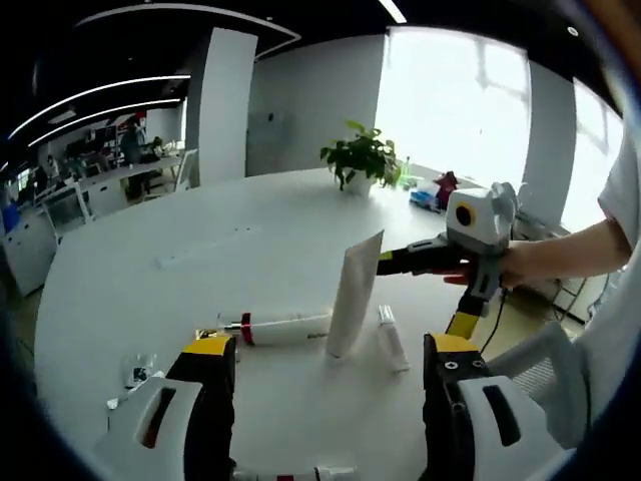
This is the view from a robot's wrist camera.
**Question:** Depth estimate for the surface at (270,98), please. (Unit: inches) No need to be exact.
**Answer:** It's about 111 inches away.

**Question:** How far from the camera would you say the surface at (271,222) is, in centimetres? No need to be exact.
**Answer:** Somewhere near 63 centimetres.

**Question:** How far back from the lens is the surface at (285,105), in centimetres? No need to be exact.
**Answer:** 274 centimetres or so.

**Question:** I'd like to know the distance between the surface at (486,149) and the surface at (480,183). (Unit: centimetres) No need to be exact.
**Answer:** That's roughly 39 centimetres.

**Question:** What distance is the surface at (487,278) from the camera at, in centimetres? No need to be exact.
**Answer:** The camera is 17 centimetres from the surface at (487,278).

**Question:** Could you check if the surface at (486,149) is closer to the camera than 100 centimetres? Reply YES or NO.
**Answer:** NO

